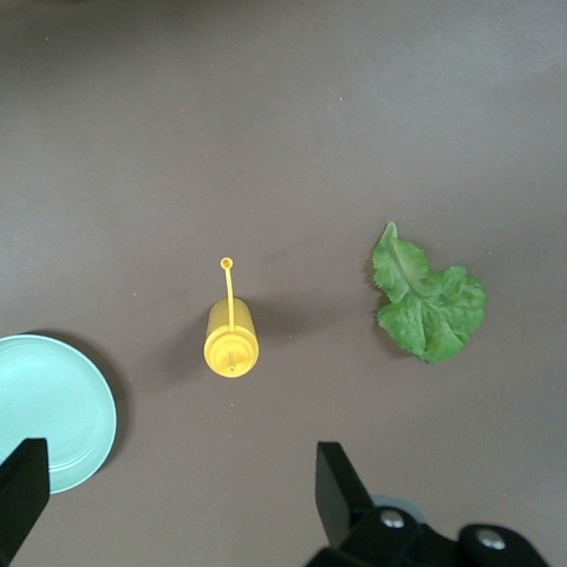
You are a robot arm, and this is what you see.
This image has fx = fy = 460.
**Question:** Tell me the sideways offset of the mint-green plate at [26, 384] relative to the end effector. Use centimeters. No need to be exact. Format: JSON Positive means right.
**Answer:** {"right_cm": -21}

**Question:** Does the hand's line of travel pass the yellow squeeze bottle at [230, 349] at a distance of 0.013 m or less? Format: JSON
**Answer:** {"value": false}

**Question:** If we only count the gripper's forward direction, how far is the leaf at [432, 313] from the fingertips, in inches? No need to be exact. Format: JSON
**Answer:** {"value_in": 14}

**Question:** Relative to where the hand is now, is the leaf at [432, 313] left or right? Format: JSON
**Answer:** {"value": "right"}

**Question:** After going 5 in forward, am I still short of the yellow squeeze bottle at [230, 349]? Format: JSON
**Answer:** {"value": true}

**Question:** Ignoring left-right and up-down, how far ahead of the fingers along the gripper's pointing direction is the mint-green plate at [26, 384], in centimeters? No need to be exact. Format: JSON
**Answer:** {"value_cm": 38}

